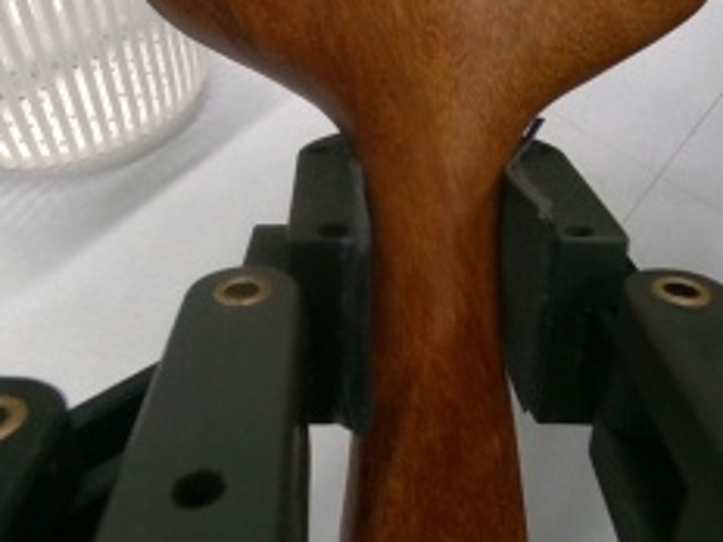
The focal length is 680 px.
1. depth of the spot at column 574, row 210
83 mm.
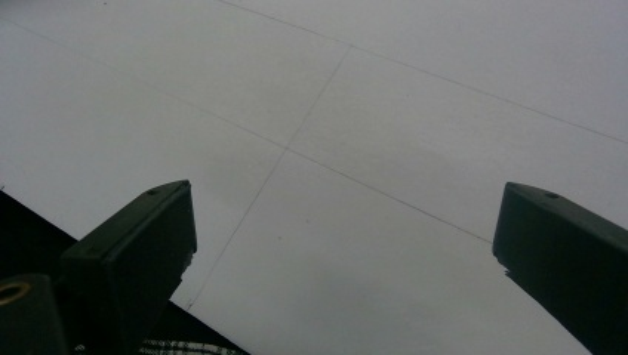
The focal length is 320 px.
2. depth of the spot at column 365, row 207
190 mm.
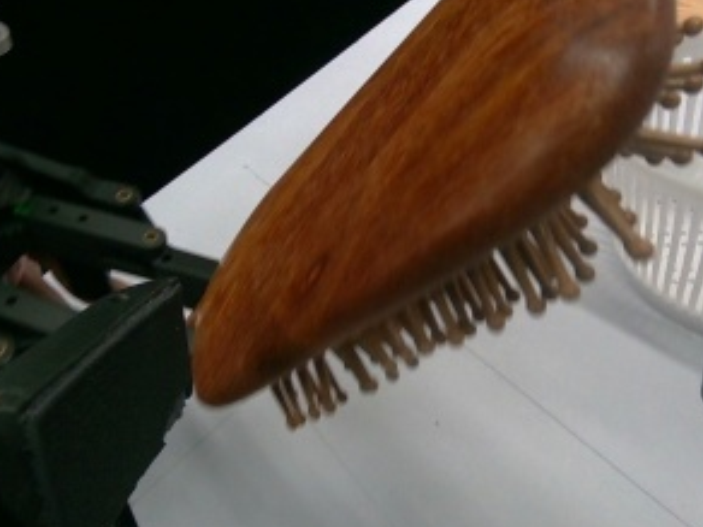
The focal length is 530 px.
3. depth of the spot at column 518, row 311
292 mm.
